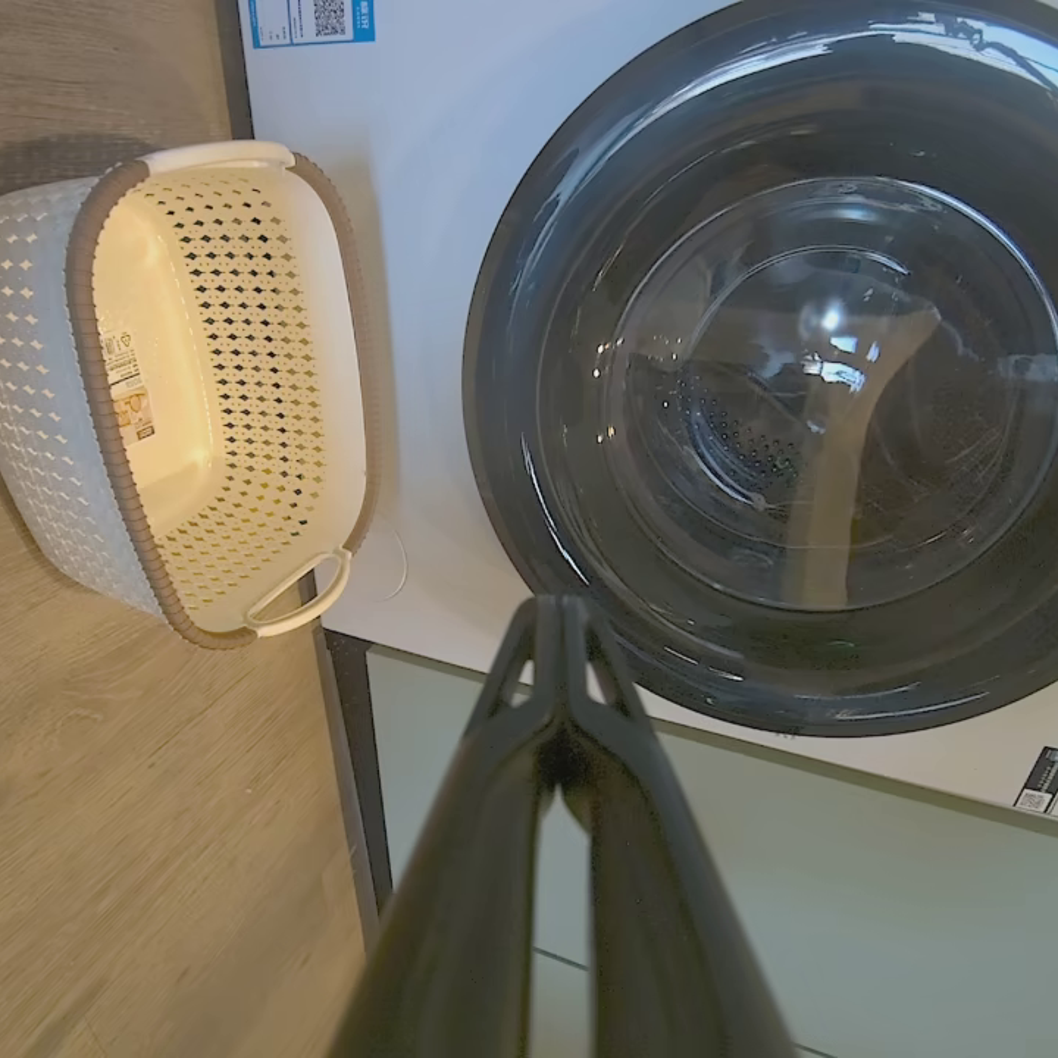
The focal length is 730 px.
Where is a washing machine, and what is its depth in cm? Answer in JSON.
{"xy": [930, 335], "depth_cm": 49.3}
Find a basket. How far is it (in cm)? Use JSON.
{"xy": [140, 281], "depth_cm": 54.8}
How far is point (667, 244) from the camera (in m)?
0.51
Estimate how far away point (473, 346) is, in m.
0.53
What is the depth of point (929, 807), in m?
0.63
